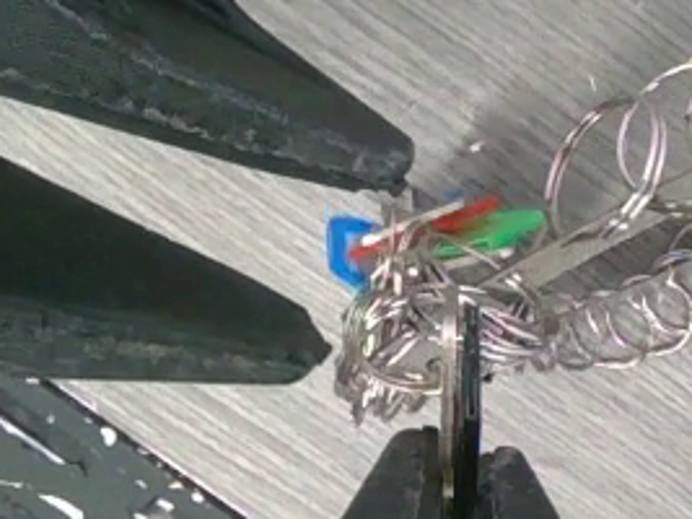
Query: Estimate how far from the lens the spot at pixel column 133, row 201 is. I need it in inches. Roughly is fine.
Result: around 12 inches
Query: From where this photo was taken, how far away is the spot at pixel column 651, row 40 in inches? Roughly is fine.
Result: around 11 inches
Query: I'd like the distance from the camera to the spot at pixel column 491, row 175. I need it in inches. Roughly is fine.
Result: around 11 inches
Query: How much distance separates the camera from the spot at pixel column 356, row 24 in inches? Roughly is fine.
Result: around 11 inches
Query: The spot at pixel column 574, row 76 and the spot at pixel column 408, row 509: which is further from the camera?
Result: the spot at pixel column 574, row 76
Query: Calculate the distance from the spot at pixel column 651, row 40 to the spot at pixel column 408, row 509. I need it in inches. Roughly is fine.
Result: around 7 inches
